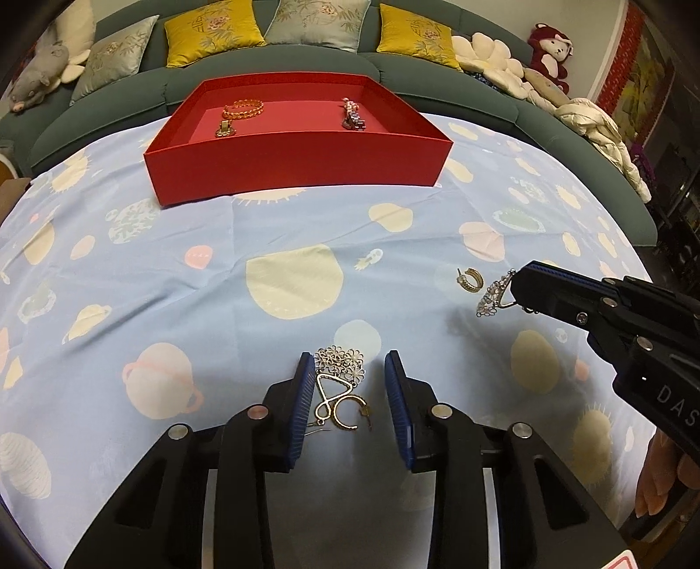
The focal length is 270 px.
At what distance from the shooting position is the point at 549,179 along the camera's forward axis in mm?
335

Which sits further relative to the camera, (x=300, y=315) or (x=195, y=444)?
(x=300, y=315)

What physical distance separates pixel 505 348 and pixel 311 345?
116 mm

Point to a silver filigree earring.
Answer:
(497,293)

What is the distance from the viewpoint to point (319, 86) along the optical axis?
11.82 inches

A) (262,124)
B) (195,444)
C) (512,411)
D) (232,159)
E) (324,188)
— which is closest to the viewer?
(195,444)

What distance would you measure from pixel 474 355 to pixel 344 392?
77mm

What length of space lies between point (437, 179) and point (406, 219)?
0.067 metres

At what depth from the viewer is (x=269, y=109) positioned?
28.6cm

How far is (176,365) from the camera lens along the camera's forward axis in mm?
111

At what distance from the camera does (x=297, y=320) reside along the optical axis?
13.6 centimetres

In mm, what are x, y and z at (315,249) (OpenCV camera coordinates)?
(-21, -26, 154)

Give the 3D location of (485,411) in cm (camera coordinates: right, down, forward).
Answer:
(7.1, 6.2, 12.3)

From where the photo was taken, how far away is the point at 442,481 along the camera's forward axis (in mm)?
53

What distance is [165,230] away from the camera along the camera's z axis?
6.10 inches

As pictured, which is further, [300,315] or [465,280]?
[465,280]

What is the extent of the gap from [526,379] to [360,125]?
0.280m

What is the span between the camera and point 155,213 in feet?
0.531
